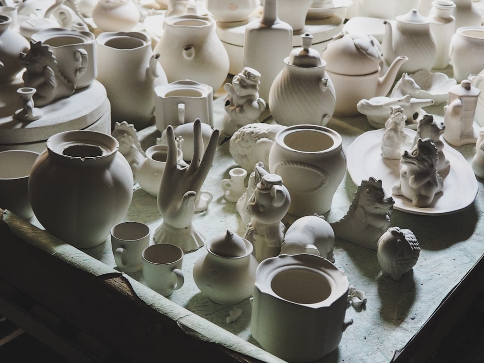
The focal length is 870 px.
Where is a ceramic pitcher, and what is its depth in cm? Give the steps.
Position in the image: (129, 76)
Edges: (120, 31), (140, 128)
Span in the image = sqrt((140 - 120)**2 + (128 - 31)**2) = 99 px
Actual span ~ 20.7 cm
Distance from the camera = focal length * actual span / span in the image = 870 * 20.7 / 99 = 181.9 cm
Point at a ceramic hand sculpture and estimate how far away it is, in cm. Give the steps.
Position in the image: (183, 190)
Edges: (173, 244), (197, 119)
Span in the image = sqrt((197 - 173)**2 + (244 - 119)**2) = 127 px
Actual span ~ 20.6 cm
Distance from the camera = focal length * actual span / span in the image = 870 * 20.6 / 127 = 141.1 cm
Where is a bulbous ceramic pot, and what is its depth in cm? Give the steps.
Position in the image: (81, 187)
Edges: (77, 246), (83, 130)
Span in the image = sqrt((83 - 77)**2 + (246 - 130)**2) = 116 px
Actual span ~ 18.7 cm
Distance from the camera = focal length * actual span / span in the image = 870 * 18.7 / 116 = 140.2 cm
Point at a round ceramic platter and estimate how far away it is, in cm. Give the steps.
Position in the image: (390, 175)
Edges: (348, 153), (475, 196)
Span in the image = sqrt((475 - 348)**2 + (196 - 153)**2) = 134 px
Actual span ~ 26.0 cm
Distance from the camera = focal length * actual span / span in the image = 870 * 26.0 / 134 = 168.8 cm
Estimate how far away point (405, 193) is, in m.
1.57
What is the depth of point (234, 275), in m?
1.30
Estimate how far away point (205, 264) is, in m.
1.31
